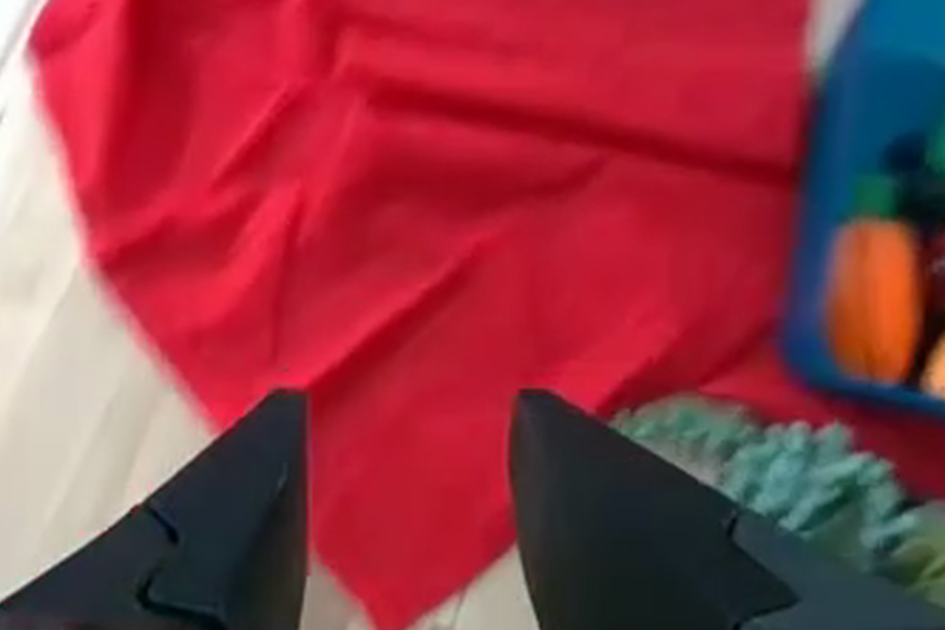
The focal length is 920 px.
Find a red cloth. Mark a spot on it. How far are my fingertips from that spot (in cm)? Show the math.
Where the fingertips would meet: pixel (426, 438), depth: about 11.0 cm
Red cloth: pixel (427, 66), depth: about 44.3 cm
Ahead = object depth - fingertip depth = 44.3 - 11.0 = 33.3 cm
Right of the fingertips: about 3.1 cm
Down from the fingertips: about -12.1 cm
Distance = sqrt(ahead^2 + right^2 + down^2) = sqrt(33.3^2 + 3.1^2 + (-12.1)^2) = 35.6 cm
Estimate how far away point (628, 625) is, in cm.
7.4
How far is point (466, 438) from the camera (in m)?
0.409
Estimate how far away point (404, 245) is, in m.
0.432
